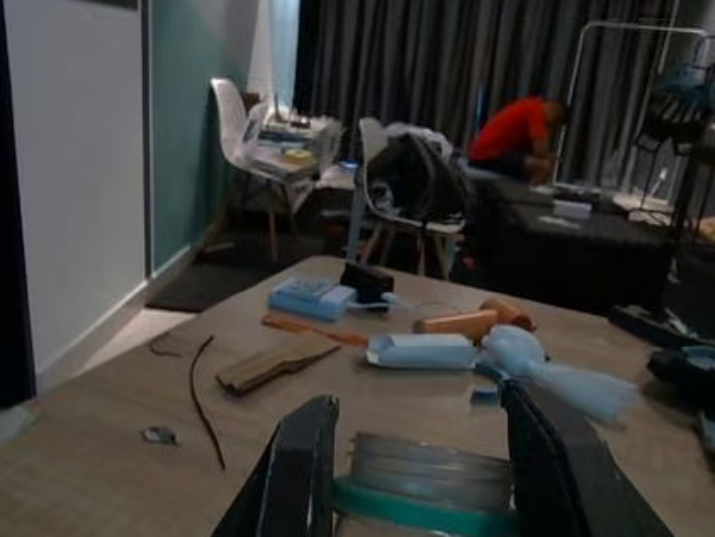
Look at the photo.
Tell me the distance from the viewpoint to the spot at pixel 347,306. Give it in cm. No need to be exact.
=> 73 cm.
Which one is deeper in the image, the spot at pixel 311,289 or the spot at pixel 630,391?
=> The spot at pixel 311,289.
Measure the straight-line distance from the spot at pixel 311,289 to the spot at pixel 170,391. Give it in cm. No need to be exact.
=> 24 cm.
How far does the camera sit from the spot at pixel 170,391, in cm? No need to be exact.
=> 53 cm.
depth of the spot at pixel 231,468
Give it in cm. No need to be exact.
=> 43 cm.
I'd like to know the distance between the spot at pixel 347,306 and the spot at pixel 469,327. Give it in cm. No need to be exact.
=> 14 cm.
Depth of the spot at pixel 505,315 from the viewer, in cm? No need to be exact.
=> 69 cm.
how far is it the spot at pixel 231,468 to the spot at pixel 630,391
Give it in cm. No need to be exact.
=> 34 cm.
